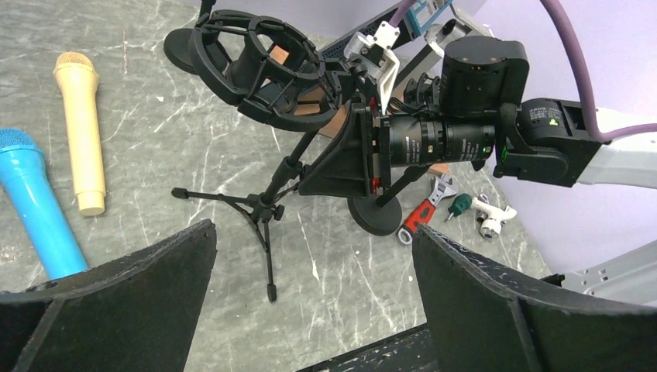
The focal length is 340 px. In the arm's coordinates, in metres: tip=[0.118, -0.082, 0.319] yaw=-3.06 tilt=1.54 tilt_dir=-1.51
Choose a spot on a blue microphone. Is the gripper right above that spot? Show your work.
Blue microphone: pixel (23, 180)
Going straight down, the gripper lands at: (195, 351)
Error right in the picture ≈ -0.216 m
Error up in the picture ≈ 0.139 m
Picture right, in the arm's axes = (cos(yaw), sin(yaw)) = (cos(-3.06), sin(-3.06)) = (-0.997, -0.082)
Picture up, in the arm's axes = (-sin(yaw), cos(yaw)) = (0.082, -0.997)
Move = error right * picture right + error up * picture up = -0.216 * (-0.997, -0.082) + 0.139 * (0.082, -0.997) = (0.227, -0.121) m
New position = tip + move = (0.118, -0.082) + (0.227, -0.121) = (0.345, -0.203) m
Length of the move = sqrt(0.227^2 + (-0.121)^2) = 0.257 m
Lined up (within 0.02 m)? 0.257 >= 0.02, so no
